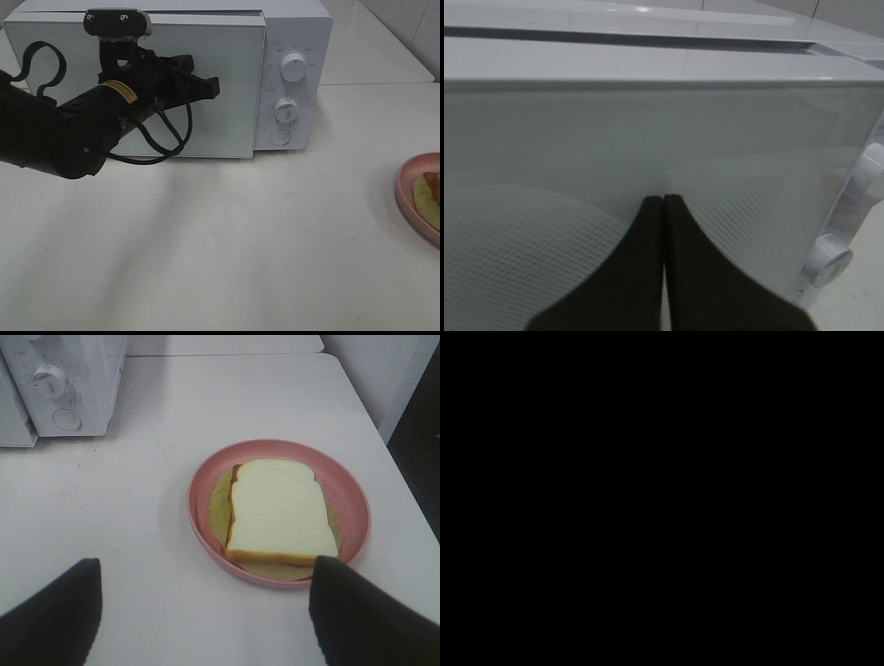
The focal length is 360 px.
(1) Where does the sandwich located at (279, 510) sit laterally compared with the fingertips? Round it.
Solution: That's 3 inches to the right.
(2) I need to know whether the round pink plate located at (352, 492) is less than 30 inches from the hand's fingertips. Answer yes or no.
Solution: Yes
